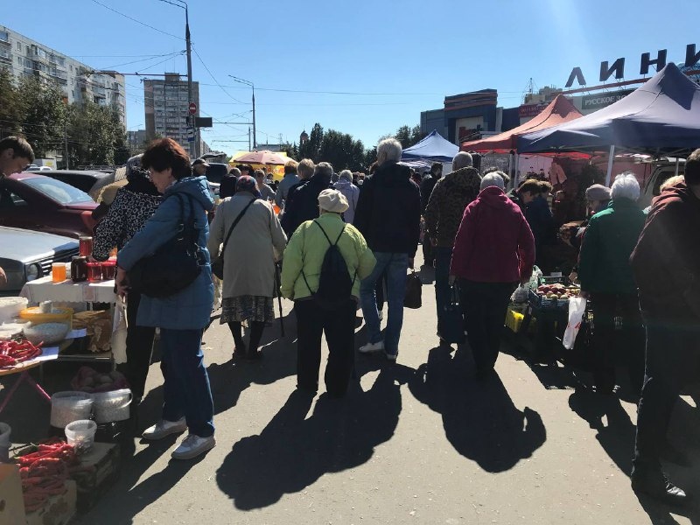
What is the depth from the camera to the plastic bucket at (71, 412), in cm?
315.2
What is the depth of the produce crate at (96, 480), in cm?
280.5
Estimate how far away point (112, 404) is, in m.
3.316
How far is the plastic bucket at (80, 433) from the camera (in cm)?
290.8
